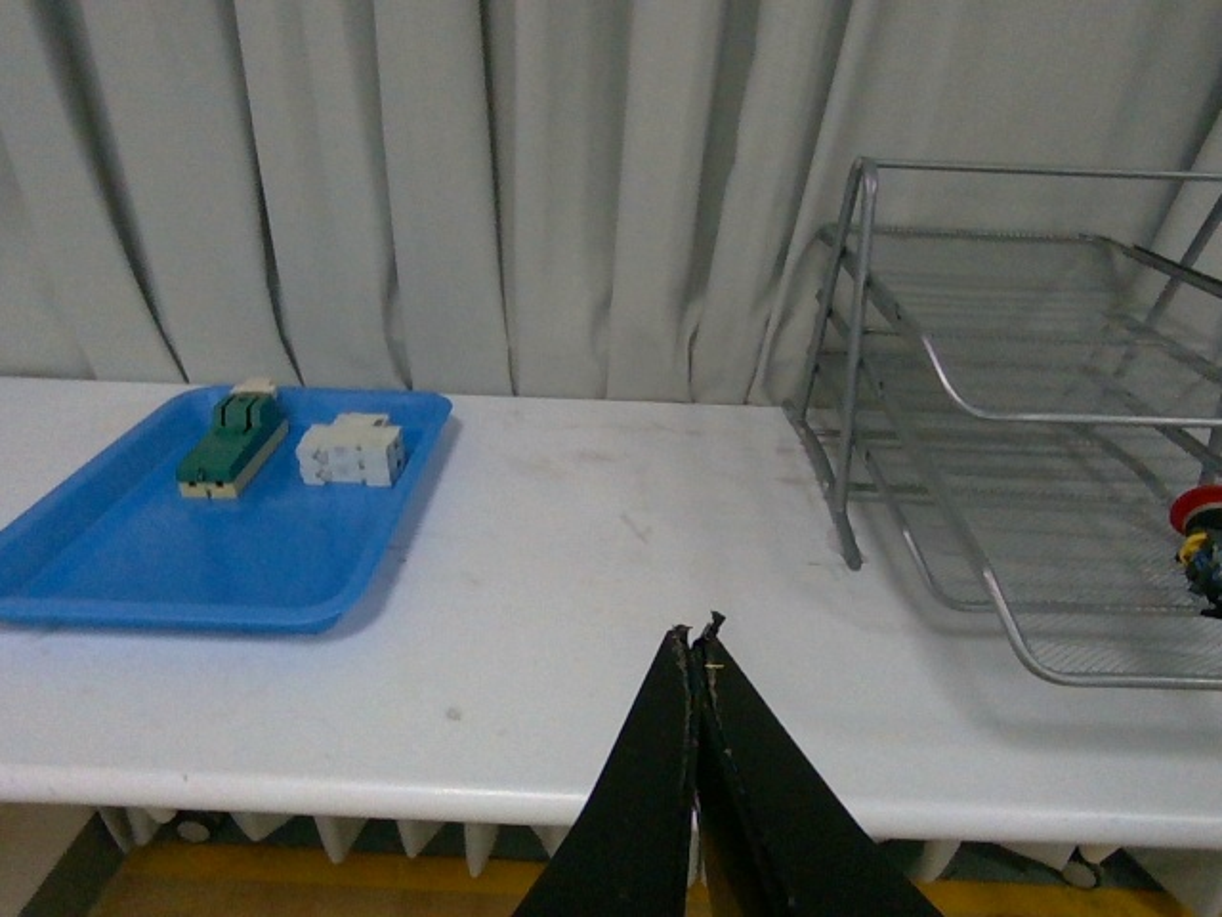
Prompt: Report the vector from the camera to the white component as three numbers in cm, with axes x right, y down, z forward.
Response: -21.3, -1.3, 62.0

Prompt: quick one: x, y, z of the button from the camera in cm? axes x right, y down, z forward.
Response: 30.6, 3.9, 39.1

